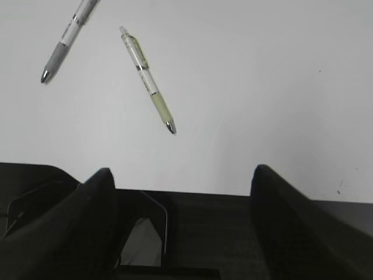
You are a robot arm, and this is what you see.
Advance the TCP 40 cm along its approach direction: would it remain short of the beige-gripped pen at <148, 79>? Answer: no
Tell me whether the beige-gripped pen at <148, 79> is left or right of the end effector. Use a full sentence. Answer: In the photo, the beige-gripped pen at <148, 79> is found to the left of the gripper.
